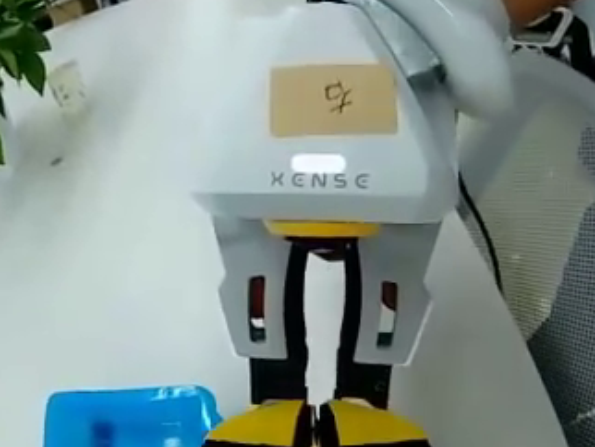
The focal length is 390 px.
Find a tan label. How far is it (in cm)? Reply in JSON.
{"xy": [318, 98], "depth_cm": 7.8}
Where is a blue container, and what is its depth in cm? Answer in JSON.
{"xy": [113, 444], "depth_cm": 22.4}
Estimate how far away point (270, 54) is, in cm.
8.0
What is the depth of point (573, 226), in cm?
28.0
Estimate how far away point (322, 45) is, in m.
0.080
